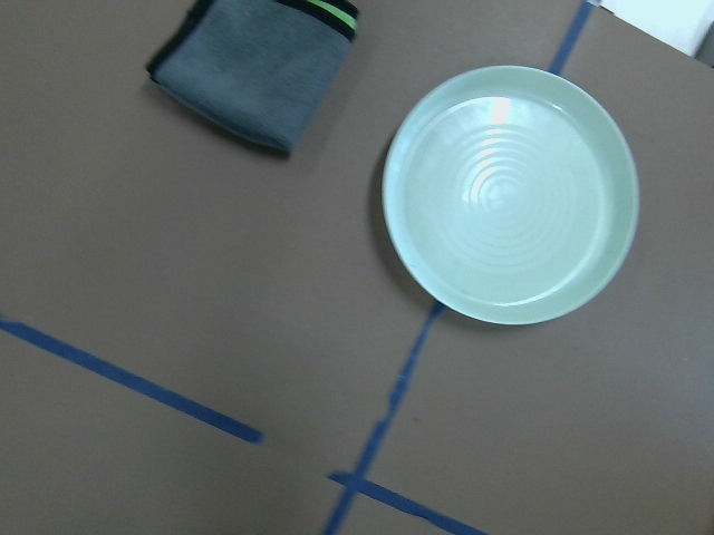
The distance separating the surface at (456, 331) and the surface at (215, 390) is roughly 17.4 cm.
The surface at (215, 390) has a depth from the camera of 35.4 cm.
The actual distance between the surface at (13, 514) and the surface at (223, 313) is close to 18.8 cm.
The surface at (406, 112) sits 37.9 cm from the camera.
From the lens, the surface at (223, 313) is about 35.7 cm away.
